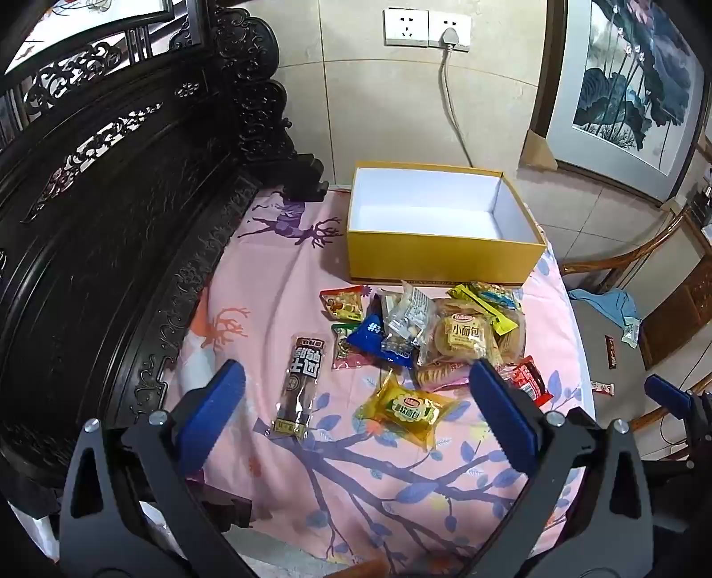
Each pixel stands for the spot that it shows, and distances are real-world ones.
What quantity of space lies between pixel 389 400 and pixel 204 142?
21.45 inches

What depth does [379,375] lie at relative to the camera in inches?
14.73

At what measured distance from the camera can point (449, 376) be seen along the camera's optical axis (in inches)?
13.10

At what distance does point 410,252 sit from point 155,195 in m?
0.408

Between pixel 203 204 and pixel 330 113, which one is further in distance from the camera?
pixel 330 113

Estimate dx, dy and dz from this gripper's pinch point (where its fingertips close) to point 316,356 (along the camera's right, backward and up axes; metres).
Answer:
(-0.054, -0.240, -0.068)

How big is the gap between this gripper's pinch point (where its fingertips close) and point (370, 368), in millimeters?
266

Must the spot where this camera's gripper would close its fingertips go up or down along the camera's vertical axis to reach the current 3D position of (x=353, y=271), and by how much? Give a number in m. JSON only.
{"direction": "up", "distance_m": 0.052}

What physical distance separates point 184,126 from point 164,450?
1.645 ft

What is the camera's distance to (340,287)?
47.1 centimetres

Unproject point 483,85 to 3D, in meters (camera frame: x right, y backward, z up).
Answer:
(0.273, -0.419, 0.419)

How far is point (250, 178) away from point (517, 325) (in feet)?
2.040

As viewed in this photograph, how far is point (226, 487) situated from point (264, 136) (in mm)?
644

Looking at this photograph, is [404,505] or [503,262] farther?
[503,262]

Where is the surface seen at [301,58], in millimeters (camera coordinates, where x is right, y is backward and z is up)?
(-113, -423, 472)

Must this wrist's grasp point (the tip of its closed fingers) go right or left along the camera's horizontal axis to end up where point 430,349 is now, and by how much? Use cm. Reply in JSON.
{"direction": "right", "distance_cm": 9.8}

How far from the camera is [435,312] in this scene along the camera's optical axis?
367 millimetres

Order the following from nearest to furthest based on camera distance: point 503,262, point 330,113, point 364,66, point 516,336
point 516,336, point 503,262, point 364,66, point 330,113

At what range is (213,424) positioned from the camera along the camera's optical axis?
0.079 meters

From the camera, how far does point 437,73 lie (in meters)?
0.423

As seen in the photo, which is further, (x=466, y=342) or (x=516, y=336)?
(x=516, y=336)

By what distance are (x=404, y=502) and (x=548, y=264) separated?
1.715 feet

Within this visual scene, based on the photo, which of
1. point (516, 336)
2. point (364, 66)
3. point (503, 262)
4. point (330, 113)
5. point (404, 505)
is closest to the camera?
point (404, 505)

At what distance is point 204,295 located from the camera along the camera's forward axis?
1.529 feet

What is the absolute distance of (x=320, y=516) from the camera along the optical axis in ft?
0.811

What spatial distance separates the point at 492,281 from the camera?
43.8 cm

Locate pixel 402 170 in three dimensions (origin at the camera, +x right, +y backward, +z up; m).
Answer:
(0.096, -0.524, 0.230)
